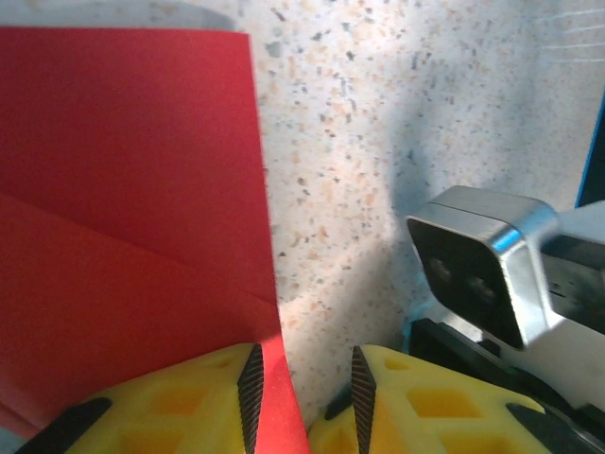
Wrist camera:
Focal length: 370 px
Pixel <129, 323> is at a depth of seven centimetres.
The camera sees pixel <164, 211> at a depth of six centimetres.
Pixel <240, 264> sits eight centimetres from the camera.
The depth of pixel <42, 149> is five centimetres.
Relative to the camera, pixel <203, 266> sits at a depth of seven centimetres.
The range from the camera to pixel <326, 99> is ten centimetres.
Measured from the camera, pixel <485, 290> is eleven centimetres away.
